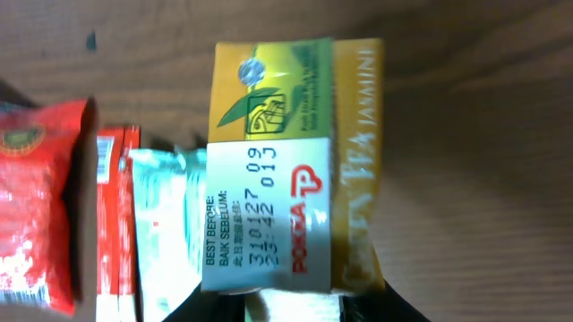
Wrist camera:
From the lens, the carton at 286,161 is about six centimetres away.
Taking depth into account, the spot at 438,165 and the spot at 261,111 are fifteen centimetres apart.
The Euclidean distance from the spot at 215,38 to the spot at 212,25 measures one centimetre.
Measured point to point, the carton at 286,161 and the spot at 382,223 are fourteen centimetres apart.
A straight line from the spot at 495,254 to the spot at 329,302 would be ten centimetres long.
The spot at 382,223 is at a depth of eighteen centimetres.
